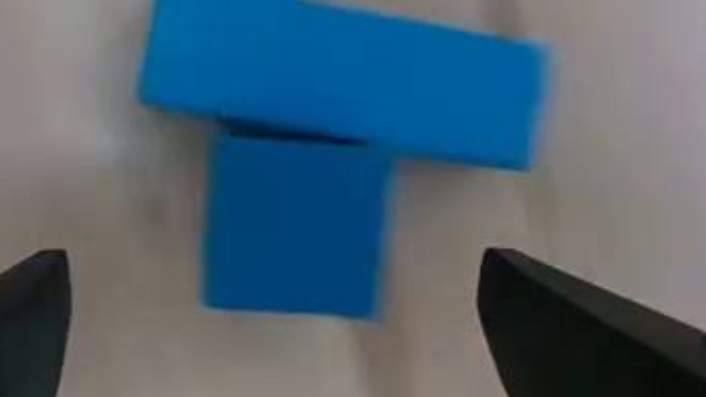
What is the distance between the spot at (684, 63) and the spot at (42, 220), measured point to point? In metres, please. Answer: ~0.136 m
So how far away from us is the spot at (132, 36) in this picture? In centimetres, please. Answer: ~13.0 cm
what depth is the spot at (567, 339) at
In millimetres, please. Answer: ~92 mm
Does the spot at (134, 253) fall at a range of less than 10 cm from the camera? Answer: no
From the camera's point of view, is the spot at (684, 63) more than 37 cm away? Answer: no
